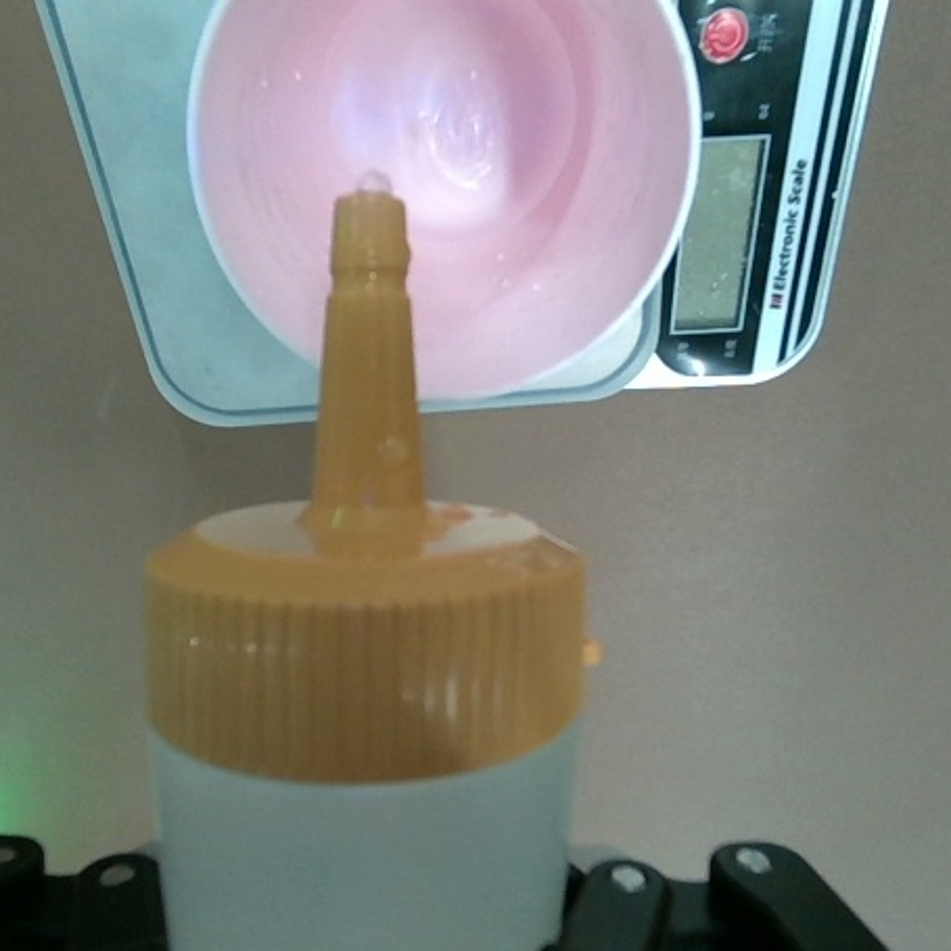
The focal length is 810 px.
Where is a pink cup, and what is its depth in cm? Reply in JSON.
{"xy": [531, 126], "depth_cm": 18.7}
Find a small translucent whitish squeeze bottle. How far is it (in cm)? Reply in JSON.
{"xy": [368, 648], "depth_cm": 7.3}
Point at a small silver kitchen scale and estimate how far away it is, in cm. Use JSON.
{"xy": [734, 308], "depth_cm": 23.6}
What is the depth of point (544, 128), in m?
0.18
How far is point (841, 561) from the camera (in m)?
0.31
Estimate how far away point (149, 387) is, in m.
0.28
